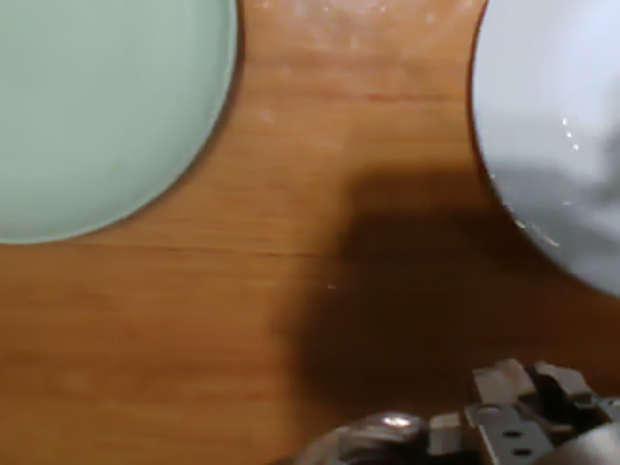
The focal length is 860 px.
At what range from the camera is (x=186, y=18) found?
393 millimetres

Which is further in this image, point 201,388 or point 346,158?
point 201,388

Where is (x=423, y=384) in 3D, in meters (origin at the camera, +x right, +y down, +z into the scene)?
(0.057, 0.076, 0.432)

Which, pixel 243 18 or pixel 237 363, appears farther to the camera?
pixel 237 363

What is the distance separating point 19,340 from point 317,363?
0.482 ft

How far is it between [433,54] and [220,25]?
9.8cm

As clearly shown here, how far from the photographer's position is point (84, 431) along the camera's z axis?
44.9 cm

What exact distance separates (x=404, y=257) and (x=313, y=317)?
5.5cm

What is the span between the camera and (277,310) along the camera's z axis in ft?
1.406

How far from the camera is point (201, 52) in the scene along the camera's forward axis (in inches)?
15.35

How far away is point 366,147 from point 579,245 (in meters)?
0.109

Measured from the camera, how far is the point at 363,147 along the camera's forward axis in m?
0.407

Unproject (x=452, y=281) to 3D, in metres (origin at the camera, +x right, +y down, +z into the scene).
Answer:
(0.070, 0.024, 0.419)

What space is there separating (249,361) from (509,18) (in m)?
0.208

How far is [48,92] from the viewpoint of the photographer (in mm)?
407

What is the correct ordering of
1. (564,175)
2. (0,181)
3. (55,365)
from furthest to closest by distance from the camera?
(55,365) > (0,181) > (564,175)

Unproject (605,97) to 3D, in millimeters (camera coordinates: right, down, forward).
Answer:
(137, -62, 388)

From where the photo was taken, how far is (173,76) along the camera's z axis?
40.0 centimetres

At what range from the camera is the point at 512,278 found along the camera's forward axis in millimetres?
417

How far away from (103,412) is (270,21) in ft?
0.695

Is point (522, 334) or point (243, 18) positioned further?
point (522, 334)

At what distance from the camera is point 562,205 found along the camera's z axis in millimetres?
385

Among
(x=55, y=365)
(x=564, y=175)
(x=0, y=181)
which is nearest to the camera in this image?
(x=564, y=175)
